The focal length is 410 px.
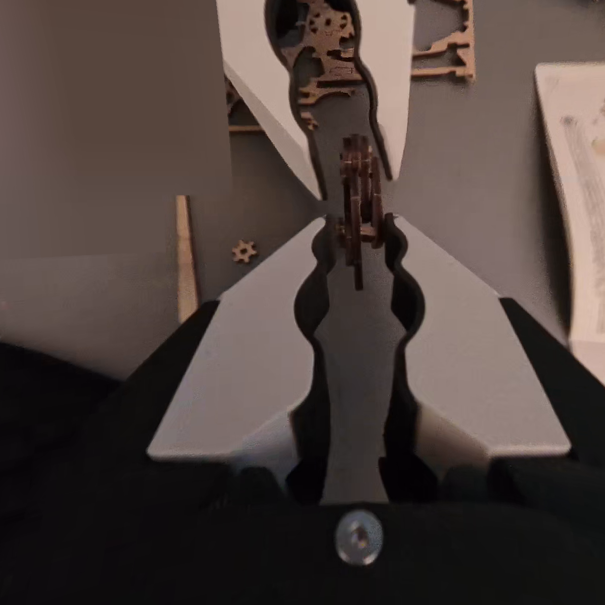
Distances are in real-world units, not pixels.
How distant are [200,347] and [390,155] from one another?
0.11 meters

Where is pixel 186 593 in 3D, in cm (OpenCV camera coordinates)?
(-1.2, 3.2, 5.3)

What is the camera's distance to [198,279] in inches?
7.92

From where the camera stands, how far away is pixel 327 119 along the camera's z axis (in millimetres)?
211

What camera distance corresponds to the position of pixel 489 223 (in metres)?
0.17

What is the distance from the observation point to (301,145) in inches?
6.04

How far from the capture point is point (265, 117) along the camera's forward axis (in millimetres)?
152

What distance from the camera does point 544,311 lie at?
157 millimetres

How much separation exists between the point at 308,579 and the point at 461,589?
0.02 m

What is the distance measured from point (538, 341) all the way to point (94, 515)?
80 mm

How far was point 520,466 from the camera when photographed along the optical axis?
6.1 centimetres

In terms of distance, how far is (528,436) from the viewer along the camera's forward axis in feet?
0.21

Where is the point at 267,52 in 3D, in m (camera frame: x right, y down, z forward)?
(-0.012, -0.092, 0.141)

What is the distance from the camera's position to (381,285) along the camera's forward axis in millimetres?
178

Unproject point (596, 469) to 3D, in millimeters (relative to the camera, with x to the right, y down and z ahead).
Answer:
(45, 25, 58)
